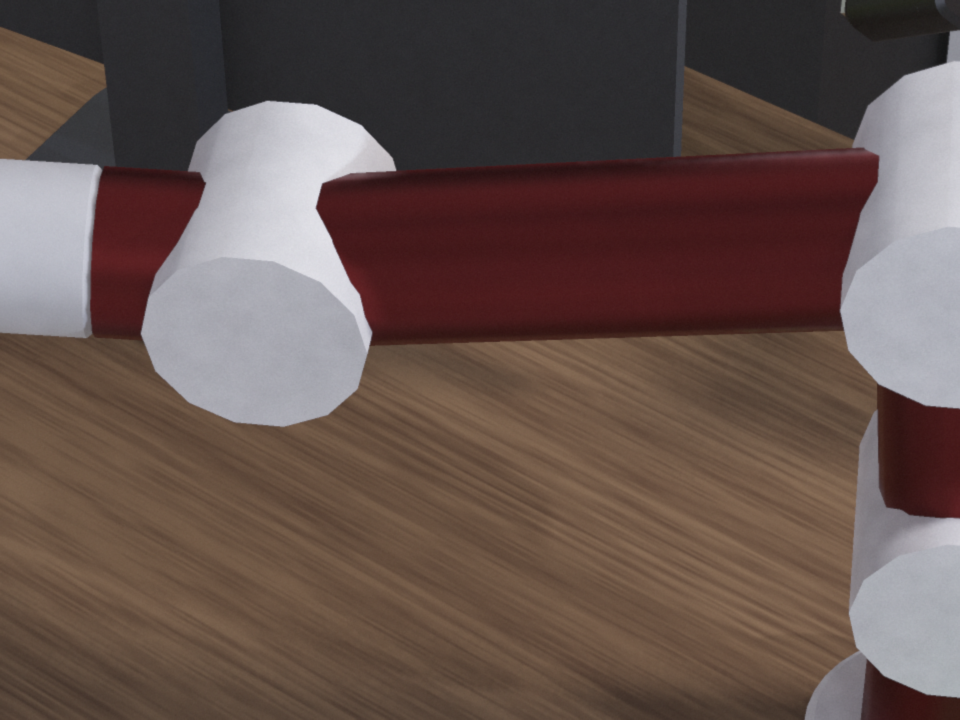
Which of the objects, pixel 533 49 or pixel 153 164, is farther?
pixel 153 164

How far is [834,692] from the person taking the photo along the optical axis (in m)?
1.408

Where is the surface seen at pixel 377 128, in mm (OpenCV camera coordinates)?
(-50, -112, 1571)

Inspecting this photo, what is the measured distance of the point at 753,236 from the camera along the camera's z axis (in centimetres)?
119.5

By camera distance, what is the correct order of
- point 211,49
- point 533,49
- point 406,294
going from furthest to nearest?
1. point 211,49
2. point 533,49
3. point 406,294

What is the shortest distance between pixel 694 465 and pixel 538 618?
12.5 cm

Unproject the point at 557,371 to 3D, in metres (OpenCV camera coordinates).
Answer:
(0.039, 0.006, 1.615)

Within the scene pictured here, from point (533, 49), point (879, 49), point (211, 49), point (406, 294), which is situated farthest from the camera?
point (879, 49)

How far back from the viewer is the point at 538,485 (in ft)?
5.105

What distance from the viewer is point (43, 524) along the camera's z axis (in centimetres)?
154.1

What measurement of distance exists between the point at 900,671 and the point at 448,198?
0.873ft

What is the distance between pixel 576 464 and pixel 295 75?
233mm

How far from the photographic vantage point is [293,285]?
1.233 m

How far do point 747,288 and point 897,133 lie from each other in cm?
7.9

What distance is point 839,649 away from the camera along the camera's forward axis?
1476mm

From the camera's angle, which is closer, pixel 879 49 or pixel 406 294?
pixel 406 294

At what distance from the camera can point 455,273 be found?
1.232 meters

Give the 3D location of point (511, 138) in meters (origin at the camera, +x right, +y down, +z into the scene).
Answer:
(0.015, -0.104, 1.528)

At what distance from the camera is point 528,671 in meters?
1.469

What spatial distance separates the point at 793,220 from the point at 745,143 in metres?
0.559

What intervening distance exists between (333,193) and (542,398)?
362 millimetres

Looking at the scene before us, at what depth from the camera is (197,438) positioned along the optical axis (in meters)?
1.583
